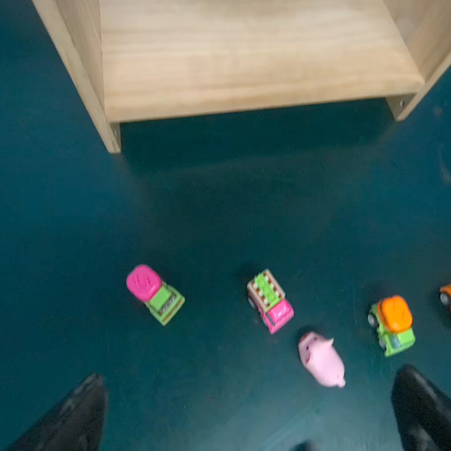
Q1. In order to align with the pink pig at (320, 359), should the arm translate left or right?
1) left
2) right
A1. 2) right

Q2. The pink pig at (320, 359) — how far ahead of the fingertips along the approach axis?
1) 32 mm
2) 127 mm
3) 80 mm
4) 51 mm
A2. 2) 127 mm

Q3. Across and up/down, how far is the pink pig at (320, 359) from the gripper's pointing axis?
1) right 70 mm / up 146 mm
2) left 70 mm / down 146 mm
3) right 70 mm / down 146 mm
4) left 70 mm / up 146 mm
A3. 3) right 70 mm / down 146 mm

